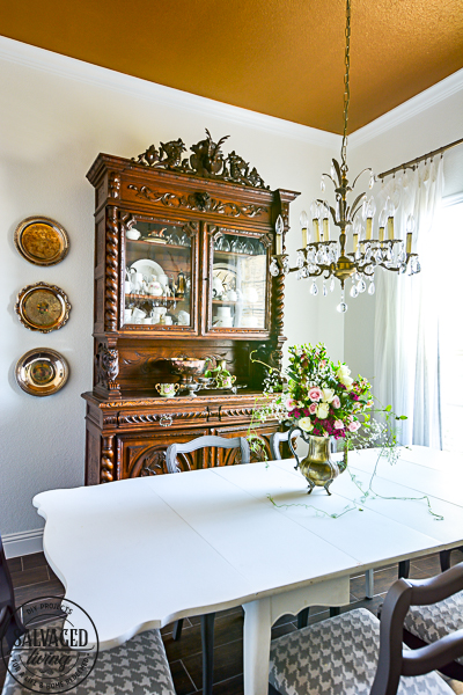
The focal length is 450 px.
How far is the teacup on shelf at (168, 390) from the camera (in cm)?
283.7
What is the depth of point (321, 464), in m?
1.79
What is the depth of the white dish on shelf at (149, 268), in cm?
284.8
